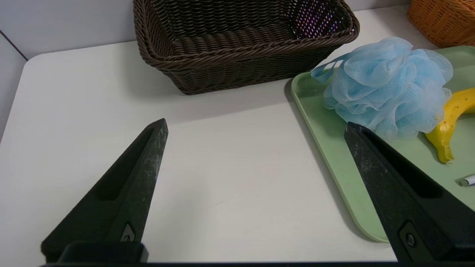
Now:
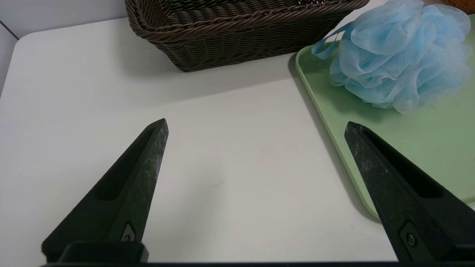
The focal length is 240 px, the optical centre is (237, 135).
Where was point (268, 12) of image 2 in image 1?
[267, 45]
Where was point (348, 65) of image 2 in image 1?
[338, 91]
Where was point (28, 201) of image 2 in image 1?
[34, 218]
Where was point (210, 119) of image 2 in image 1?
[211, 140]
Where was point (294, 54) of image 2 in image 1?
[289, 80]
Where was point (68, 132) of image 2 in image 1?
[75, 150]
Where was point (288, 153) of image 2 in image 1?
[284, 174]
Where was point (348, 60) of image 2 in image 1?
[339, 89]
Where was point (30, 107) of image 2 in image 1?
[38, 125]
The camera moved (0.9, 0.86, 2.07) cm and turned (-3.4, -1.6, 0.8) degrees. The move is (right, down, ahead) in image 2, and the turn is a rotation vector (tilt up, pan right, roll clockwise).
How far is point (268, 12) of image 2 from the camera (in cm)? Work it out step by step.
In image 1: (267, 45)
Lens distortion: small
Corrected for the turn = (267, 45) rotated by (3.4, 1.6, -0.8) degrees = (273, 28)
Shift in y = 28 - 12 = 16 px
Pixels from centre = 28 - 135 = -107 px
Depth = (focal length · move down - pixels from centre · move ahead) / shift = (240 · 0.86 - (-107) · 2.07) / 16 = (206.4 - (-221.49)) / 16 = 427.89 / 16 = 26.7 cm
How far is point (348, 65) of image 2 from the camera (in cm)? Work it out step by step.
In image 1: (338, 91)
Lens distortion: small
Corrected for the turn = (338, 91) rotated by (3.4, 1.6, -0.8) degrees = (347, 74)
Shift in y = 74 - 65 = 9 px, too small to triangulate
Estimated depth ≈ 28.1 cm
